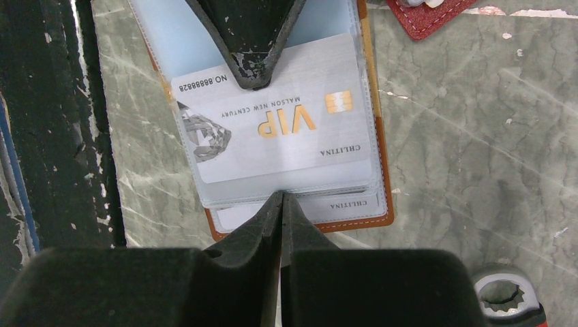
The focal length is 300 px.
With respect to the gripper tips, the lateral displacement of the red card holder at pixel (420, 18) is 0.056 meters to the right.
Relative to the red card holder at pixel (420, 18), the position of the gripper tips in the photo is lower.
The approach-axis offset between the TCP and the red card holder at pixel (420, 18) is 0.038 meters.
